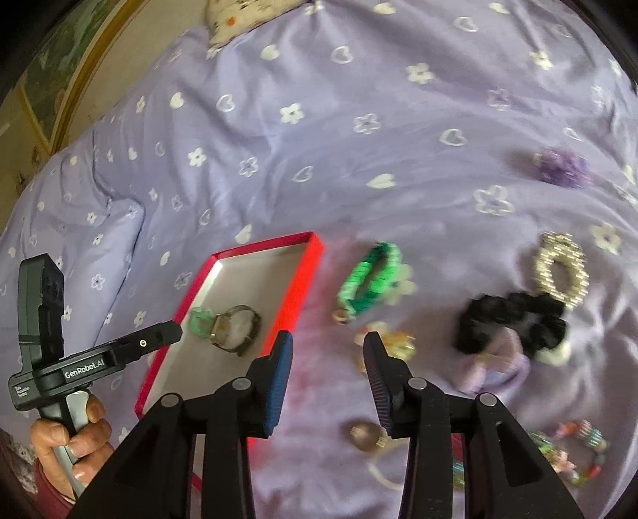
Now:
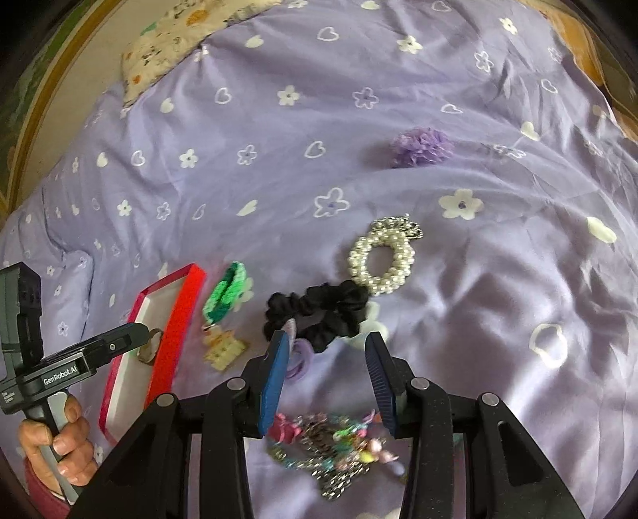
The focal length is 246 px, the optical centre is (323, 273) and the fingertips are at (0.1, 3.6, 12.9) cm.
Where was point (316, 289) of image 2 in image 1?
[516, 297]
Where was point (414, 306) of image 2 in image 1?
[586, 327]
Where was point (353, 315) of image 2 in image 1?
[561, 331]
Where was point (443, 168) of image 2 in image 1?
[584, 195]
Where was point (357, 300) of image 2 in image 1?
[560, 315]
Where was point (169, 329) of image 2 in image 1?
[282, 311]
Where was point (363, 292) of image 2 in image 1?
[562, 307]
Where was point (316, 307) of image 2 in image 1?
[514, 316]
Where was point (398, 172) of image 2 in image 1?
[552, 188]
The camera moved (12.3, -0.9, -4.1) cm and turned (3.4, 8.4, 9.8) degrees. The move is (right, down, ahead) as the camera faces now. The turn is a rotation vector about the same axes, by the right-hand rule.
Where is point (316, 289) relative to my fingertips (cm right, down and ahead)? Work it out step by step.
Same point in image 1: (516, 297)
Lens distortion: too large to triangulate
Depth by eye ≈ 19.2 cm
Right of the camera = (x - centre x) * depth / focal length = (316 - 323) * 19.2 / 246 = -0.5 cm
Down from the camera = (y - centre y) * depth / focal length = (289 - 273) * 19.2 / 246 = 1.2 cm
Offset = (right, down, depth) - fingertips = (-0.5, 1.2, 19.2) - (0.1, 3.6, 12.9) = (-0.6, -2.4, 6.3) cm
Between the fingers? no
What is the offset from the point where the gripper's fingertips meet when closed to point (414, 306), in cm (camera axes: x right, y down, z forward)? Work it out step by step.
Same point in image 1: (586, 327)
Lens distortion: too large to triangulate
Depth by eye ≈ 16.7 cm
Right of the camera ≈ 6.5 cm
Down from the camera ≈ 2.4 cm
Offset = (right, down, depth) - fingertips = (6.5, 2.4, 16.7) - (0.1, 3.6, 12.9) = (6.4, -1.2, 3.8) cm
Between the fingers? no
